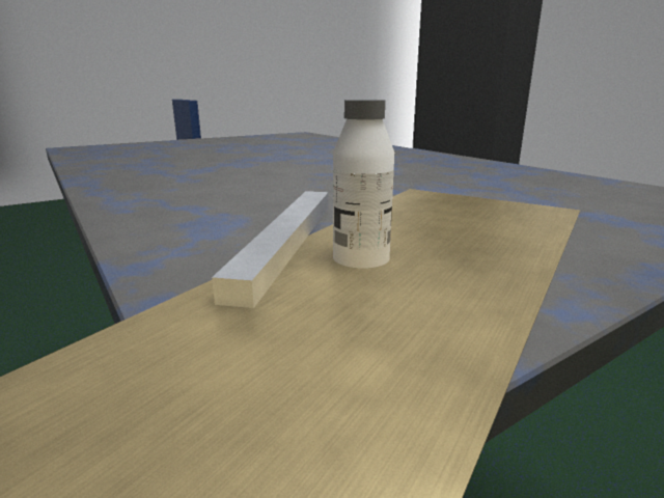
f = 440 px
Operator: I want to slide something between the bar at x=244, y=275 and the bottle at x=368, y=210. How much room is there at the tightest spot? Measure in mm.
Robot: 33
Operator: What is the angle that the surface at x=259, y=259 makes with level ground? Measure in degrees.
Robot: 1
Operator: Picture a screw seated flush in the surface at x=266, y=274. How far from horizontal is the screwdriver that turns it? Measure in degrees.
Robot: 1
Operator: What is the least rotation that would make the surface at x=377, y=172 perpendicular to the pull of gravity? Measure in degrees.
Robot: 89
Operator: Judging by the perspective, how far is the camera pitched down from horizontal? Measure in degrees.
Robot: 20
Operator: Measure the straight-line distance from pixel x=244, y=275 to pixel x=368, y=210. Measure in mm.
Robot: 105
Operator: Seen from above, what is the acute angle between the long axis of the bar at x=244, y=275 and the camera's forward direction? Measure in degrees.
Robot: 11
